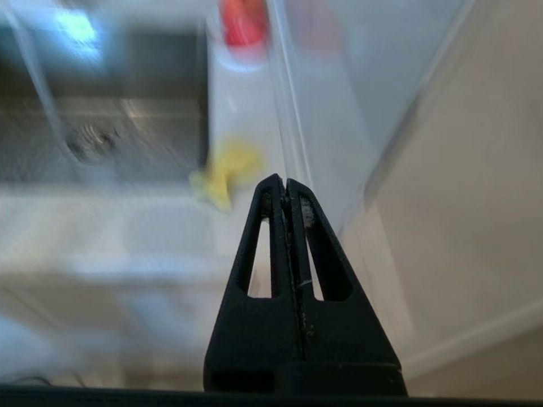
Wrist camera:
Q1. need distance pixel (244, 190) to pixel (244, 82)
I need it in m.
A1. 0.240 m

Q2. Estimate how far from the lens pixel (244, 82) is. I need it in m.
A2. 0.631 m

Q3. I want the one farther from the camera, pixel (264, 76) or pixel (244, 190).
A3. pixel (264, 76)

